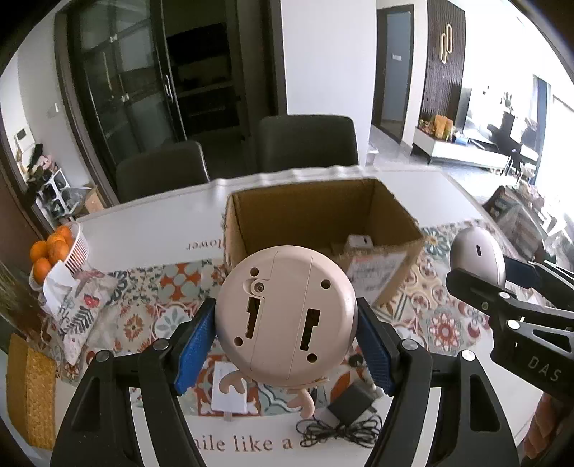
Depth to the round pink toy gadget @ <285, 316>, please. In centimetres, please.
9.3 cm
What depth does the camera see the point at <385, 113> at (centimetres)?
297.9 cm
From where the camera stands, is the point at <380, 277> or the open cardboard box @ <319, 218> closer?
the point at <380, 277>
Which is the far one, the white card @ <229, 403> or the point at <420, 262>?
the point at <420, 262>
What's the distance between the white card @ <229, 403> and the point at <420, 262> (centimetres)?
42.7 cm
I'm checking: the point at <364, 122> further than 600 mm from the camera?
yes
